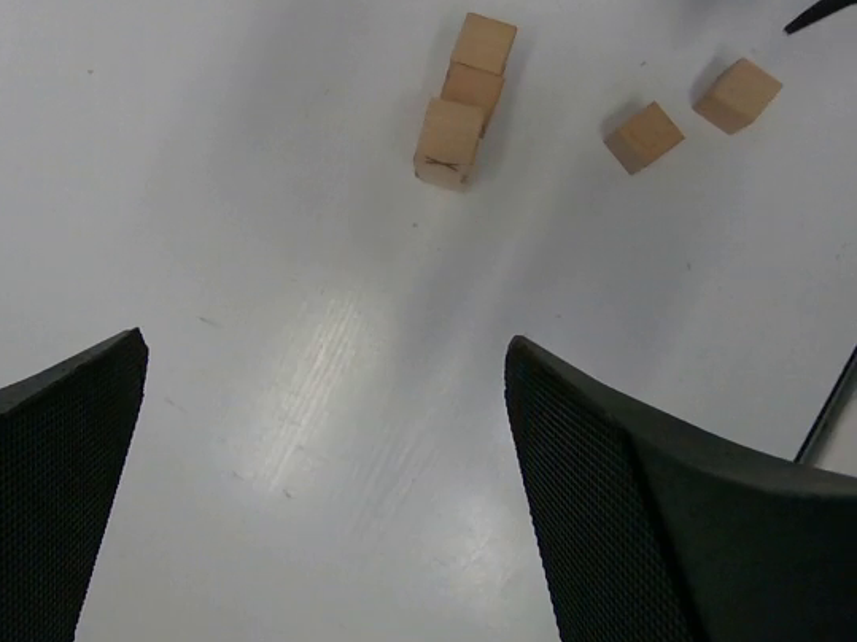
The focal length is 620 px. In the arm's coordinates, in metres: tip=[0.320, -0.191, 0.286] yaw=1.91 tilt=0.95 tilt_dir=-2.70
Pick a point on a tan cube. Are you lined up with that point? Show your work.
Tan cube: at (741, 92)
Going straight down, the gripper lands at: (402, 323)
Offset right in the image: about 0.207 m
Offset up in the image: about 0.141 m
Image right, in the arm's axes = (cos(yaw), sin(yaw)) = (cos(1.91), sin(1.91)) = (-0.333, 0.943)
Image up, in the arm's axes = (-sin(yaw), cos(yaw)) = (-0.943, -0.333)
Move = offset right * image right + offset up * image up = 0.207 * (-0.333, 0.943) + 0.141 * (-0.943, -0.333) = (-0.202, 0.148) m
New position = tip + move = (0.320, -0.191) + (-0.202, 0.148) = (0.118, -0.043) m
Length of the move = sqrt((-0.202)^2 + 0.148^2) = 0.250 m
Lined up (within 0.02 m)? 0.250 >= 0.02, so no
